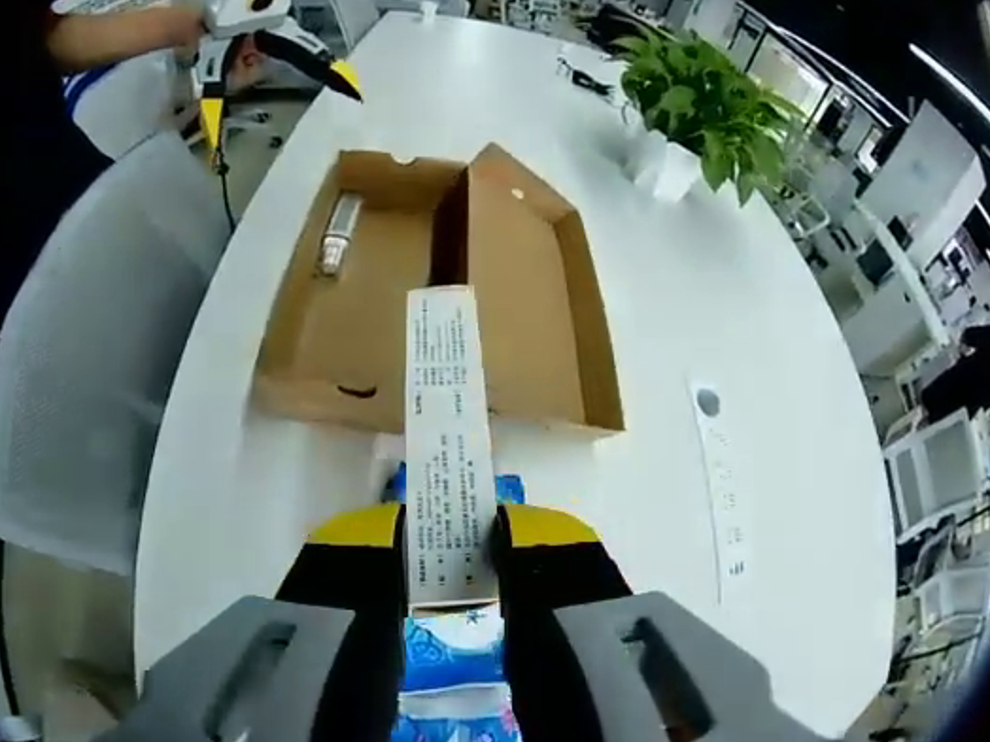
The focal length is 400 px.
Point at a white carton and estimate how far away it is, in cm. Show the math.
Location: (448, 459)
Opposite edges: (405, 448), (490, 447)
Span in pixels = √((490 - 405)² + (448 - 447)²) = 85 px
True span ≈ 2.7 cm
Distance from the camera = focal length × true span / span in pixels = 400 × 2.7 / 85 = 12.7 cm
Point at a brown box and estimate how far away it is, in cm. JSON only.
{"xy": [482, 225], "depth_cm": 39.2}
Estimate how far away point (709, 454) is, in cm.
38.0
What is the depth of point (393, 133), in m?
0.62
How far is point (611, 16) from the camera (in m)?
2.04
